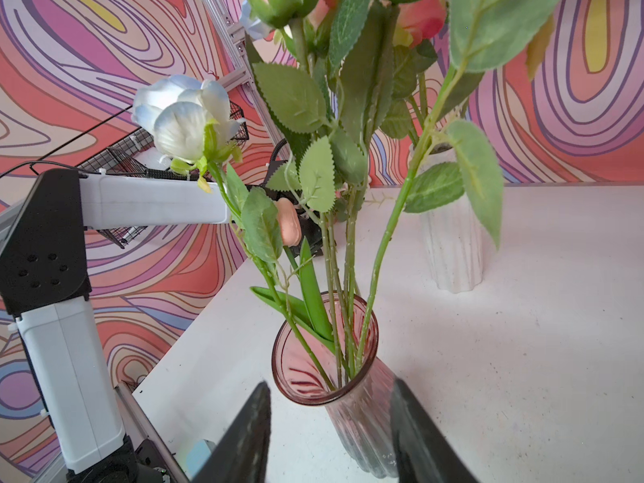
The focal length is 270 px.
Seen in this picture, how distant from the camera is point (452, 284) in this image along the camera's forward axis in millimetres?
437

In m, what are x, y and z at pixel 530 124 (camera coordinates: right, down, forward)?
(0.403, -0.211, 0.517)

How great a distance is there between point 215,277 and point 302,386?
636 mm

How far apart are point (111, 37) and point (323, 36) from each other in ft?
2.206

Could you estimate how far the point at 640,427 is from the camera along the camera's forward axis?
26.8cm

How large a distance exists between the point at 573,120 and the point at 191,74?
82.8 centimetres

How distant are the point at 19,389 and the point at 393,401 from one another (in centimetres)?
76.1

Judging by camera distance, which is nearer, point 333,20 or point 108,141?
point 333,20

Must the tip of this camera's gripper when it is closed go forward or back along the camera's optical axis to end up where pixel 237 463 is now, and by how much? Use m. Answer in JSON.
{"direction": "back", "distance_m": 0.032}

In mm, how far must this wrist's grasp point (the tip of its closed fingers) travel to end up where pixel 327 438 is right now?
350

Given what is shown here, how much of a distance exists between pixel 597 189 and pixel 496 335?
13.45 inches

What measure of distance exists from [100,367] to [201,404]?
24.0cm

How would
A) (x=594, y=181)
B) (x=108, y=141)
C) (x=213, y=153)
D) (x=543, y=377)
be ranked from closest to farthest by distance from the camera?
1. (x=213, y=153)
2. (x=543, y=377)
3. (x=594, y=181)
4. (x=108, y=141)

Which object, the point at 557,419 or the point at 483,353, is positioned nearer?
the point at 557,419

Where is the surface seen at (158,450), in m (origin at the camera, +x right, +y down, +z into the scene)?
(-0.279, 0.336, 0.467)

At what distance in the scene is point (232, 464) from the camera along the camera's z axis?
2.43 inches

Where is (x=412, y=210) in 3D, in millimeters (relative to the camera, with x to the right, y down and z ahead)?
(52, -16, 153)

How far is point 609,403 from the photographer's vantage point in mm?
288

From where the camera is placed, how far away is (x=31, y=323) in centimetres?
26.0

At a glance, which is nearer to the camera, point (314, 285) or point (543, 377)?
point (314, 285)

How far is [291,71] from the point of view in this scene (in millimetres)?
135

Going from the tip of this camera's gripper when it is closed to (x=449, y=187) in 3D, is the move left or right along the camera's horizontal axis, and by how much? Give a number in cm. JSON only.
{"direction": "right", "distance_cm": 6.5}

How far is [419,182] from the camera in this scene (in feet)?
0.523

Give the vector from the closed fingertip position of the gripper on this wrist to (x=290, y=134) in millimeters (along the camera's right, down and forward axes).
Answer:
(-18, -108, 62)

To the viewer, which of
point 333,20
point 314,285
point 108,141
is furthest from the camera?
point 108,141

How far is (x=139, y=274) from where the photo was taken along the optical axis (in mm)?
652

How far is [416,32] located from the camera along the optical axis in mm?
213
